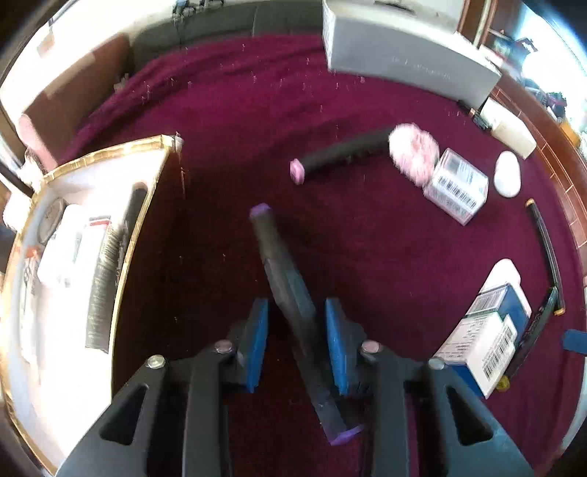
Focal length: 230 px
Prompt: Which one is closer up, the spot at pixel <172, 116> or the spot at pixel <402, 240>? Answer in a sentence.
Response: Of the two, the spot at pixel <172, 116> and the spot at pixel <402, 240>, the one nearest the camera is the spot at pixel <402, 240>.

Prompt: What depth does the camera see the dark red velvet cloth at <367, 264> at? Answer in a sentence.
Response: The estimated depth of the dark red velvet cloth at <367, 264> from the camera is 139 mm.

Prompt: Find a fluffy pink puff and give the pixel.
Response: <415, 154>

